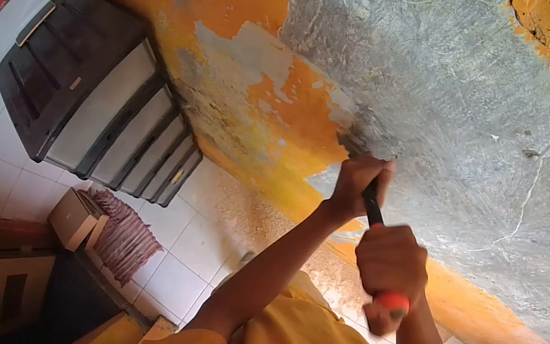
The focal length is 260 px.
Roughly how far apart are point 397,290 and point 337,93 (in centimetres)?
28.1

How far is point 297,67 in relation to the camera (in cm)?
38.0

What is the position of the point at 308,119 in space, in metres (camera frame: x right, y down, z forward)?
(0.062, -0.101, 0.492)

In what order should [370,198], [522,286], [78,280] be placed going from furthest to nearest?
1. [78,280]
2. [522,286]
3. [370,198]

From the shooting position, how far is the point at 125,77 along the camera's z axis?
55.1 cm

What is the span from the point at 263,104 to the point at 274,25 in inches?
9.50

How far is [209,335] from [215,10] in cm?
47.5

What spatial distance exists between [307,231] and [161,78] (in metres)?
0.594

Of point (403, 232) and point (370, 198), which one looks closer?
point (403, 232)

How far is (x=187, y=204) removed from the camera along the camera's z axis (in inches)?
58.63

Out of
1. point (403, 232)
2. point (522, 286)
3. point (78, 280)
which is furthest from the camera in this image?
point (78, 280)

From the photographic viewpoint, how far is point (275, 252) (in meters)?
0.399

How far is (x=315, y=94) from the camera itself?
1.326 ft

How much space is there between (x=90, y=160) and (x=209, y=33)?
47.2 centimetres

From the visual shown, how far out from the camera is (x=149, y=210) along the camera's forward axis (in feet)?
4.714

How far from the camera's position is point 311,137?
0.545 meters

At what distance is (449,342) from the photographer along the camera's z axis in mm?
1454

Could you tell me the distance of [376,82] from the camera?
0.296 metres

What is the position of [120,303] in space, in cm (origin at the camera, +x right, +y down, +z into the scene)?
(-95.6, 76.2, 124.0)

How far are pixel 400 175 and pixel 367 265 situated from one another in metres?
0.263

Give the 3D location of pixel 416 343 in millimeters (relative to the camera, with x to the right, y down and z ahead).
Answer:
(193, 241, 271)

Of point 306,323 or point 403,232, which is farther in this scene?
point 306,323

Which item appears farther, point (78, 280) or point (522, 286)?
point (78, 280)
